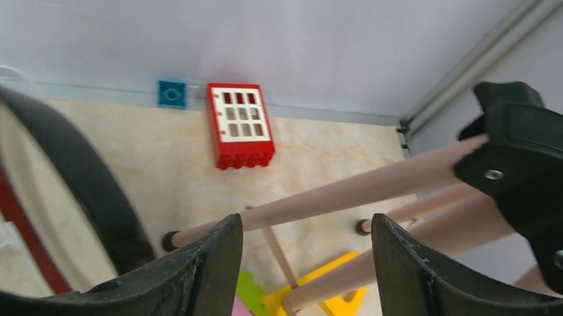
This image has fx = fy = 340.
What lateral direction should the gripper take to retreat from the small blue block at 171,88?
right
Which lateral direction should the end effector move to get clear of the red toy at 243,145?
right
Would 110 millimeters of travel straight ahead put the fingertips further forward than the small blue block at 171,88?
no
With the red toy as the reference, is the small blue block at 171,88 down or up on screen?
up
